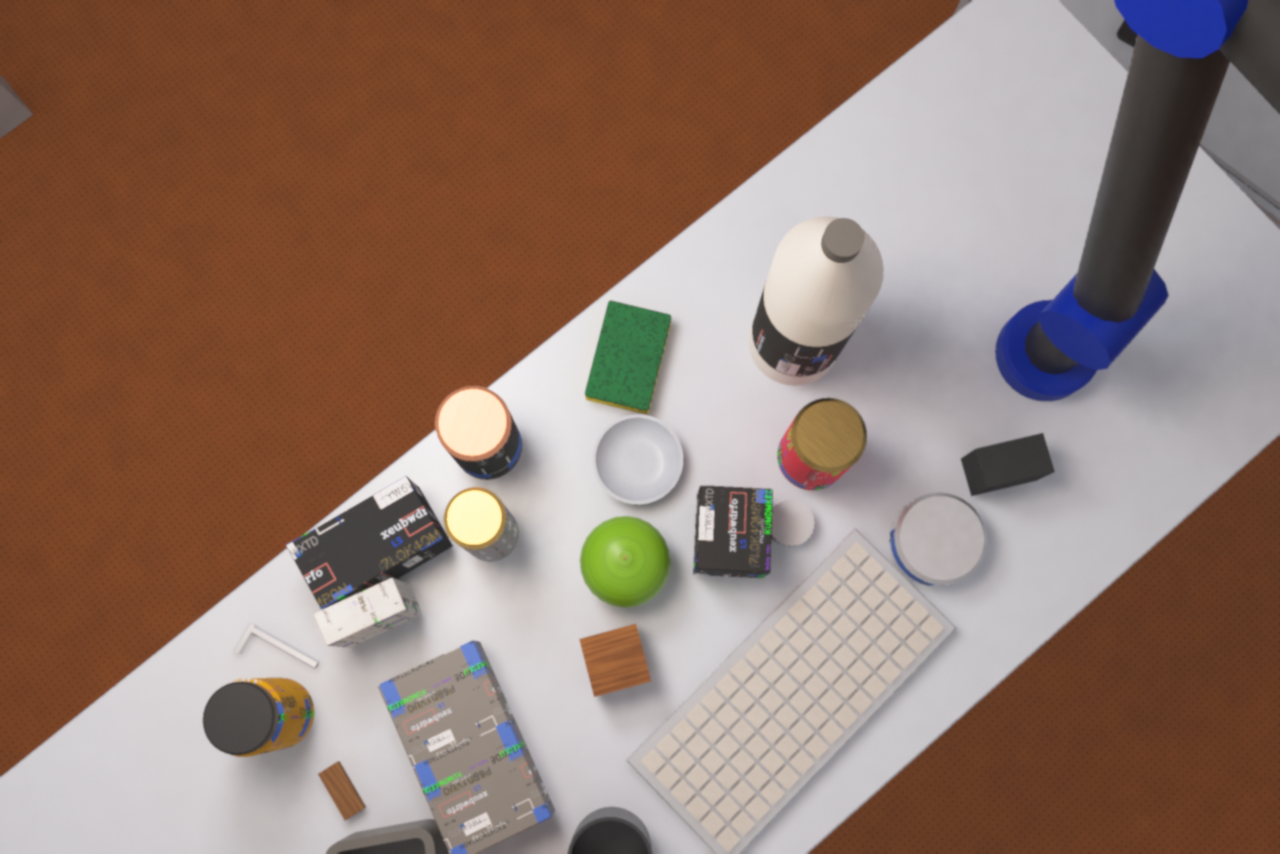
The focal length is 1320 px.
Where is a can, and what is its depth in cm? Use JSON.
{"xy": [938, 539], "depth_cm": 120.7}
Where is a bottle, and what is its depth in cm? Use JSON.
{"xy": [814, 299], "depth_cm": 102.3}
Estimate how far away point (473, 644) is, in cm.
116.4
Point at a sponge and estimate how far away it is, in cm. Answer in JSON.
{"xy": [628, 357], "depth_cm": 124.8}
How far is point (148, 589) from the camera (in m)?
2.122
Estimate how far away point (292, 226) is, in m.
2.235
